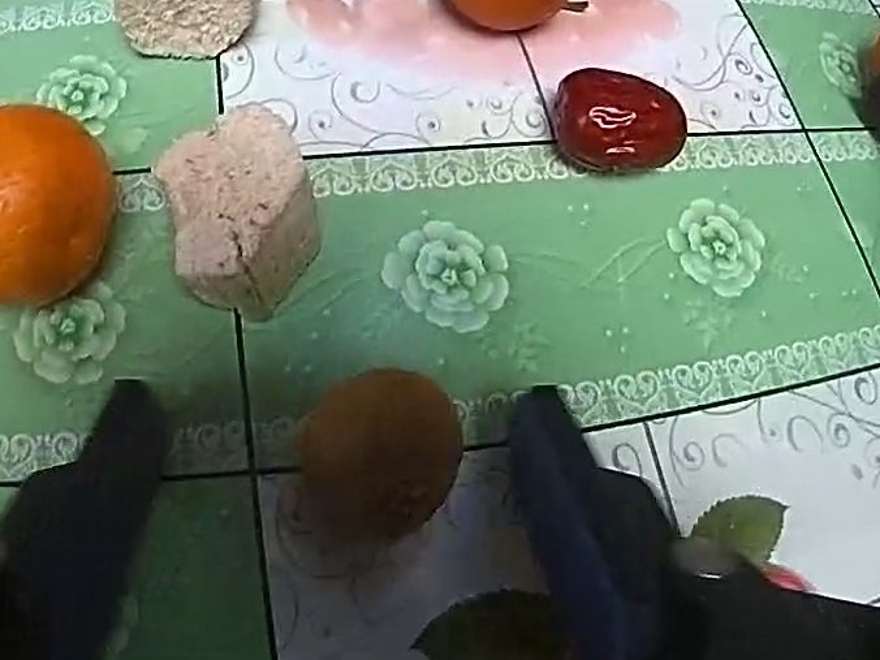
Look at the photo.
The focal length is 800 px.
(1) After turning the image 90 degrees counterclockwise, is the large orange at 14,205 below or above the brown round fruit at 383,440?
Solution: Below.
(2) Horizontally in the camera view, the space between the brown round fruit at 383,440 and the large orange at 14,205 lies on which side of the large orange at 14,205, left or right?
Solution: Right.
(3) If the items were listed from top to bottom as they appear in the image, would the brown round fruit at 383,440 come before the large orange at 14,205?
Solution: No.
